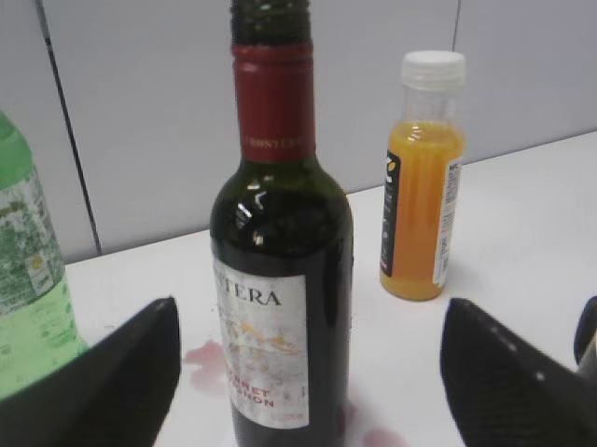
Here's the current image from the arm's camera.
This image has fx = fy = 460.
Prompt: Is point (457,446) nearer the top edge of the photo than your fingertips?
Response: No.

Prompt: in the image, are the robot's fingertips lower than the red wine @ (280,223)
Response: Yes.

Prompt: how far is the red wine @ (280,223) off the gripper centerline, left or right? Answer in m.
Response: It's 0.011 m to the left.

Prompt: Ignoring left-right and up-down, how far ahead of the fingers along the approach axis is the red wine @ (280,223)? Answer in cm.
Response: Close to 6.9 cm.

